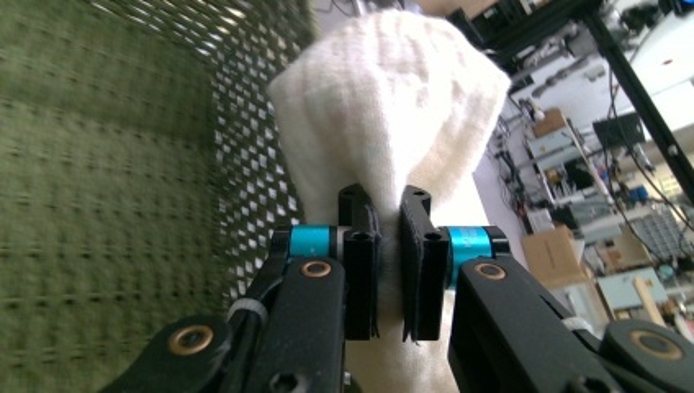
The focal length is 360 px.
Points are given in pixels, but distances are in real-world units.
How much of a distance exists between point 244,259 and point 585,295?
15.806 ft

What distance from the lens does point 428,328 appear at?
0.267ft

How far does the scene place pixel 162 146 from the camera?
0.23 meters

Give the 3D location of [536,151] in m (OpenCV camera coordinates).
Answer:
(2.176, -0.519, 4.075)

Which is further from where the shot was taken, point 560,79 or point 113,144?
point 560,79

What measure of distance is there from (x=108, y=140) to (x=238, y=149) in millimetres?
74

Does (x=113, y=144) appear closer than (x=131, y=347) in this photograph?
No

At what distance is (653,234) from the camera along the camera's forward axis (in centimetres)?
413.7

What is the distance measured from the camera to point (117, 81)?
225mm

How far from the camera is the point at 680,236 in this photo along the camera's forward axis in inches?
157.71

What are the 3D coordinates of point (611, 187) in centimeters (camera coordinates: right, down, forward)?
(307.6, -10.5, 410.3)

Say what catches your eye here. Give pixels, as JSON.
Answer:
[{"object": "cloth", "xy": [393, 99]}]

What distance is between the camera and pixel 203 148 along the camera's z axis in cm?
25.5

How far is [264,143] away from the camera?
8.65 inches

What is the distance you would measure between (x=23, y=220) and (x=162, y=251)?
6.4cm

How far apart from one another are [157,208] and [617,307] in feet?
17.06

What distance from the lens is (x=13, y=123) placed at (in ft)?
0.58
